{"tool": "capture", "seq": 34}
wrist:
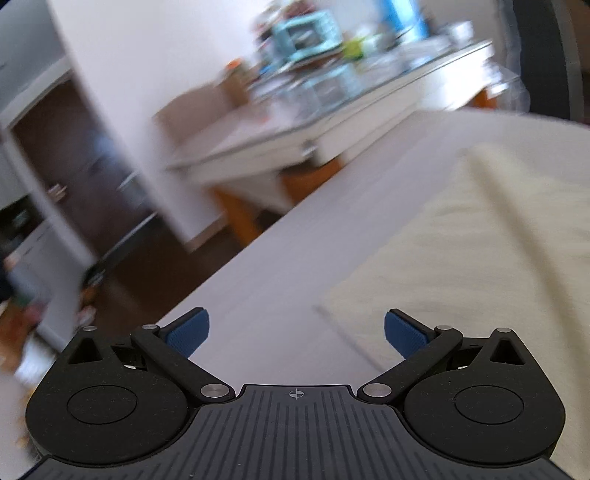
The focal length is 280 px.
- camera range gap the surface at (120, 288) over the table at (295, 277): 172 centimetres.
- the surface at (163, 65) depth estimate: 131 centimetres.
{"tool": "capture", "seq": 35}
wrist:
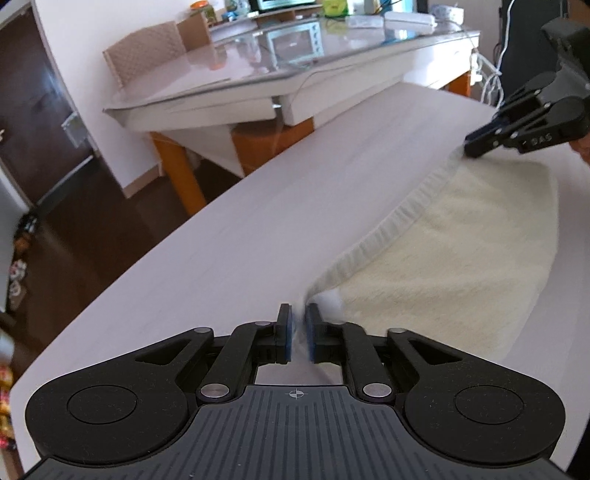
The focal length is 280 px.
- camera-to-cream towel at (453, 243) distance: 19 centimetres.
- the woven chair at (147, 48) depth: 100 centimetres.
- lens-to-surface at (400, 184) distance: 25 centimetres.
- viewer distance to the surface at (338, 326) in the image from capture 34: 21 centimetres.
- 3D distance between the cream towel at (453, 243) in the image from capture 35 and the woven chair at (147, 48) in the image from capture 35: 156 centimetres.
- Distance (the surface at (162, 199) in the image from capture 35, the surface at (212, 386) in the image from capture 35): 164 centimetres.
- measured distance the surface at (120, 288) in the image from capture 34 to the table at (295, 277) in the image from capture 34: 231 centimetres.
